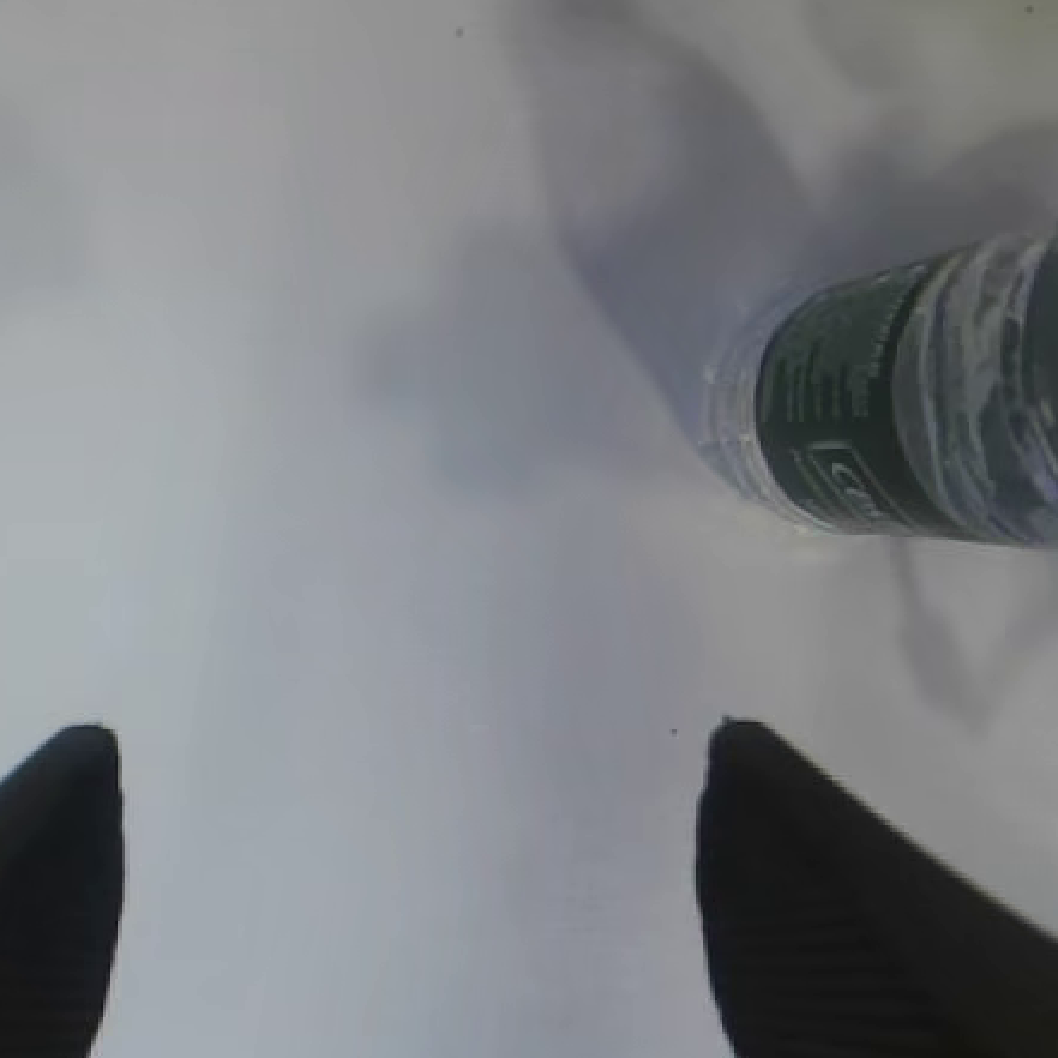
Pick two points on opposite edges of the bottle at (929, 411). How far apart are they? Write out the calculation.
Actual size ~ 5.0 cm
Edge pixels: (929, 260), (929, 533)
Size in pixels = 533 - 260 = 273 px
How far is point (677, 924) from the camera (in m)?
0.29
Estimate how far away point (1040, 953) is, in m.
0.08
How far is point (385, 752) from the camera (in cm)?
27.6
